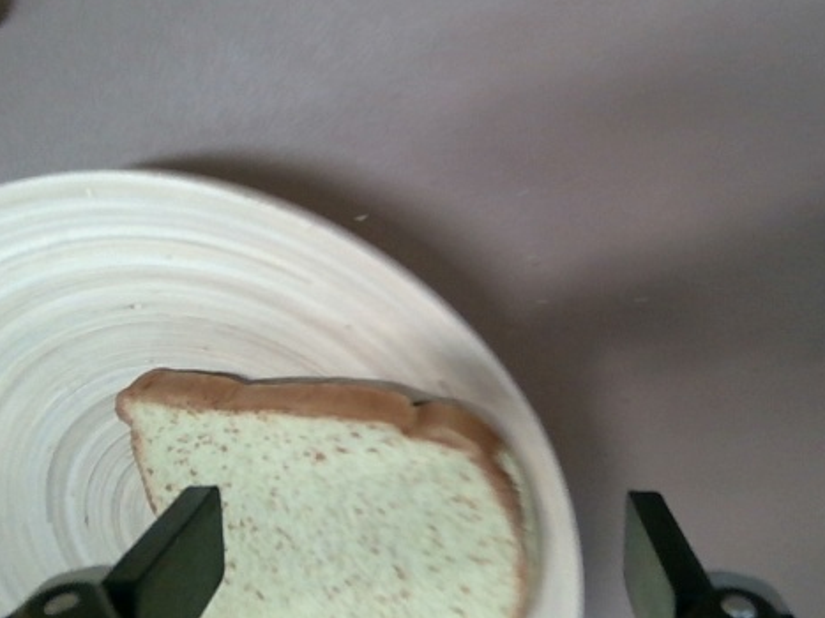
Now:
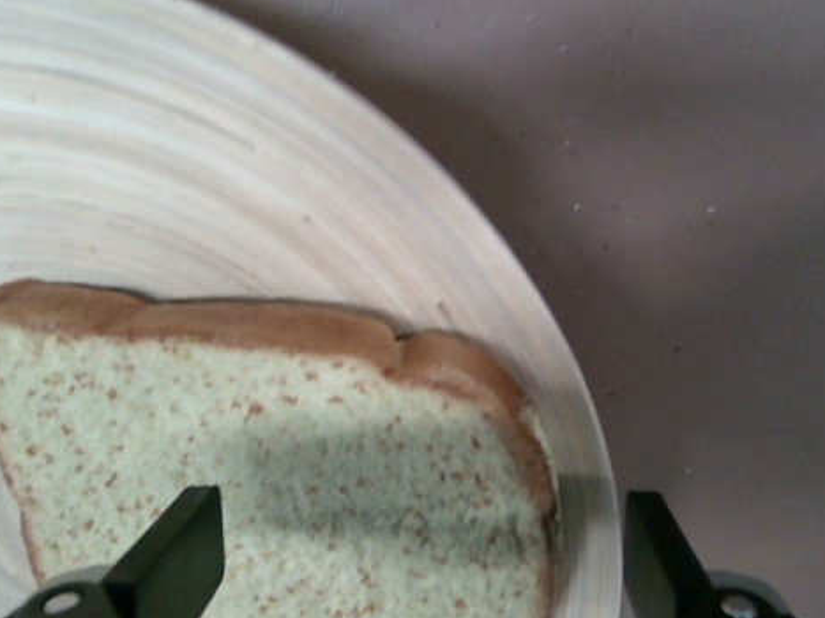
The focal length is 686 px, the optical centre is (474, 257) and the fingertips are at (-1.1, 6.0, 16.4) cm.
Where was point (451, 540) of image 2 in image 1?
[455, 544]
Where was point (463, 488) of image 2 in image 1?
[460, 508]
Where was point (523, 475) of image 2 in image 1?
[500, 498]
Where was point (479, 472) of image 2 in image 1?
[469, 497]
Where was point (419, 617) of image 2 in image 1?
[438, 600]
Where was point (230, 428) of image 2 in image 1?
[303, 470]
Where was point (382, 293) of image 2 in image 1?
[402, 374]
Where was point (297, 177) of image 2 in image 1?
[341, 301]
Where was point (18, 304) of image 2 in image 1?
[160, 388]
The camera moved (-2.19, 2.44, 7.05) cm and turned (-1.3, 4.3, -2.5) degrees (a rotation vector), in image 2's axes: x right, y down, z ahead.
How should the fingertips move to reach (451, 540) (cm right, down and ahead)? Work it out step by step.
Match in image 1: (455, 544)
Lens distortion: small
With the camera's turn undone = (455, 544) rotated by (1.3, -4.3, 2.5) degrees = (392, 525)
Parallax in x = 392 - 451 = -59 px
Pixels from centre = 392 - 474 = -82 px
Depth = (focal length * move right - pixels from centre * move ahead) / parallax = (686 * (-2.19) - (-82) * 7.05) / (-59) = (-1502.34 - (-578.1)) / (-59) = -924.24 / (-59) = 15.7 cm
Right of the camera = (x - centre x) * depth / focal length = (451 - 474) * 15.7 / 686 = -0.5 cm
Down from the camera = (y - centre y) * depth / focal length = (540 - 257) * 15.7 / 686 = 6.5 cm
From the fingertips = (right, down, depth) - fingertips = (-0.5, 6.5, 15.7) - (-1.1, 6.0, 16.4) = (0.6, 0.5, -0.7) cm
Between the fingers? yes
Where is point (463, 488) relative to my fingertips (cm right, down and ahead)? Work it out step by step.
Match in image 1: (460, 508)
Lens distortion: small
With the camera's turn undone = (460, 508) rotated by (1.3, -4.3, 2.5) degrees = (398, 490)
Parallax in x = 398 - 463 = -65 px
Pixels from centre = 398 - 474 = -76 px
Depth = (focal length * move right - pixels from centre * move ahead) / parallax = (686 * (-2.19) - (-76) * 7.05) / (-65) = (-1502.34 - (-535.8)) / (-65) = -966.54 / (-65) = 14.9 cm
Right of the camera = (x - centre x) * depth / focal length = (463 - 474) * 14.9 / 686 = -0.2 cm
Down from the camera = (y - centre y) * depth / focal length = (488 - 257) * 14.9 / 686 = 5.0 cm
From the fingertips = (right, down, depth) - fingertips = (-0.2, 5.0, 14.9) - (-1.1, 6.0, 16.4) = (0.9, -1.0, -1.5) cm
Between the fingers? maybe
